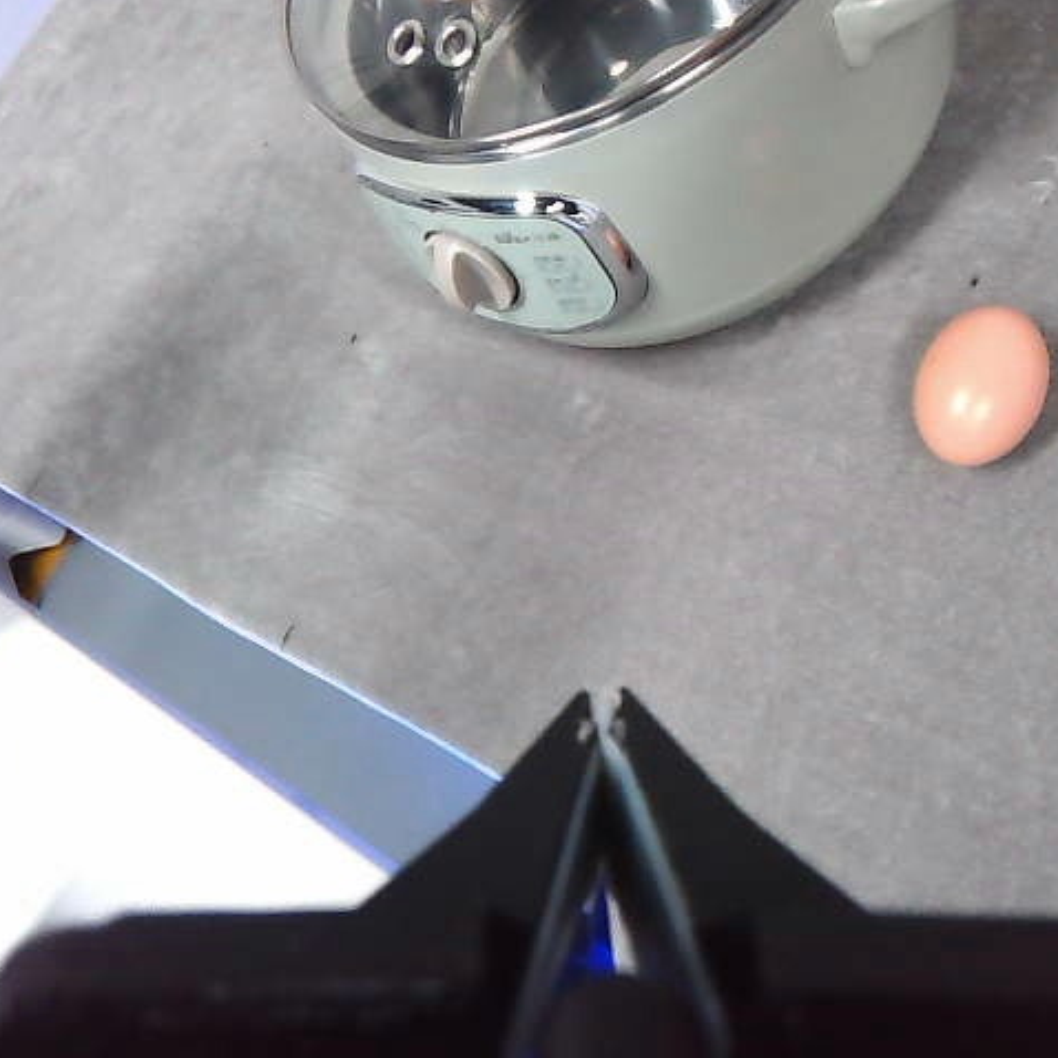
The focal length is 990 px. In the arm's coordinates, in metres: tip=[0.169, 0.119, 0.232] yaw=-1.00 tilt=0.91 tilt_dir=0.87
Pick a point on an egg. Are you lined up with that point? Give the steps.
Egg: at (983, 386)
Spot straight below the gripper: (841, 910)
Error right in the picture ≈ 0.070 m
Error up in the picture ≈ 0.158 m
Picture right, in the arm's axes = (cos(yaw), sin(yaw)) = (cos(-1.00), sin(-1.00)) = (0.540, -0.841)
Picture up, in the arm's axes = (-sin(yaw), cos(yaw)) = (0.841, 0.540)
Move = error right * picture right + error up * picture up = 0.070 * (0.540, -0.841) + 0.158 * (0.841, 0.540) = (0.171, 0.026) m
New position = tip + move = (0.169, 0.119) + (0.171, 0.026) = (0.340, 0.145) m
Length of the move = sqrt(0.171^2 + 0.026^2) = 0.173 m
Lined up (within 0.02 m)? 0.173 >= 0.02, so no
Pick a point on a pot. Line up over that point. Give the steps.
Pot: at (720, 195)
Spot straight below the gripper: (841, 910)
Error right in the picture ≈ -0.003 m
Error up in the picture ≈ 0.219 m
Picture right, in the arm's axes = (cos(yaw), sin(yaw)) = (cos(-1.00), sin(-1.00)) = (0.540, -0.841)
Picture up, in the arm's axes = (-sin(yaw), cos(yaw)) = (0.841, 0.540)
Move = error right * picture right + error up * picture up = -0.003 * (0.540, -0.841) + 0.219 * (0.841, 0.540) = (0.183, 0.121) m
New position = tip + move = (0.169, 0.119) + (0.183, 0.121) = (0.352, 0.240) m
Length of the move = sqrt(0.183^2 + 0.121^2) = 0.219 m
Already lined up (within 0.02 m)? 0.219 >= 0.02, so no
